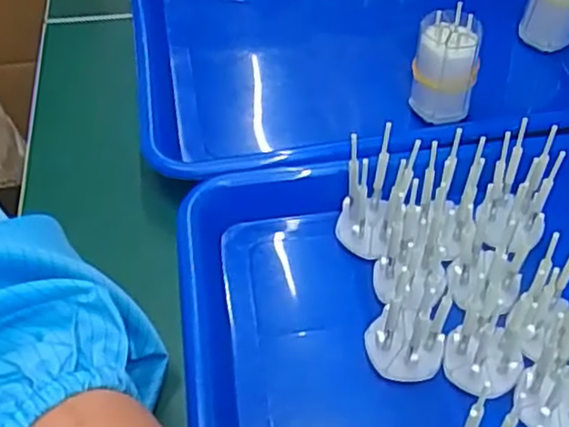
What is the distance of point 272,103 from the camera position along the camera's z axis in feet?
1.943

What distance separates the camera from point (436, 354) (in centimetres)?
32.7

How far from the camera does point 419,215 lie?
35.7cm

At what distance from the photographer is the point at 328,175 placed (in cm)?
38.6

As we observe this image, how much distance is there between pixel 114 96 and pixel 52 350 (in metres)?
0.364

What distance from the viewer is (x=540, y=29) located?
0.483 metres

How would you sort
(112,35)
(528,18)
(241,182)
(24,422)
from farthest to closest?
(112,35)
(528,18)
(241,182)
(24,422)

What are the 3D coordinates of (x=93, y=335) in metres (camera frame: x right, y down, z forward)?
(-0.075, 0.048, 0.278)

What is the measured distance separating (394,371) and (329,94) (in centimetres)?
31.0

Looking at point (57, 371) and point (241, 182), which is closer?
point (57, 371)

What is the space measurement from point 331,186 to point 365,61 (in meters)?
0.211

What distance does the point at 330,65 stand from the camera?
581mm

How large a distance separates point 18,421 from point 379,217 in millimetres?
214

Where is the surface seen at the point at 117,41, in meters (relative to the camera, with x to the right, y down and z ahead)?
(-0.128, -0.134, 0.546)

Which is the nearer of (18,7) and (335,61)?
(335,61)

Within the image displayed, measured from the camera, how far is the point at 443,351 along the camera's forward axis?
12.88 inches

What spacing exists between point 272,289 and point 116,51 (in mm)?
280

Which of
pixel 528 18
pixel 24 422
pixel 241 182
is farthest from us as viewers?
pixel 528 18

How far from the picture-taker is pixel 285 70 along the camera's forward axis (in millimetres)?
594

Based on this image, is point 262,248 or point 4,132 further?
point 4,132

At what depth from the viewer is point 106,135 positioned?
61.4 cm

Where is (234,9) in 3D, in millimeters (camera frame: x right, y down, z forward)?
(-42, -177, 597)

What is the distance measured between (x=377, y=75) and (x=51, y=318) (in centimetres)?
35.7
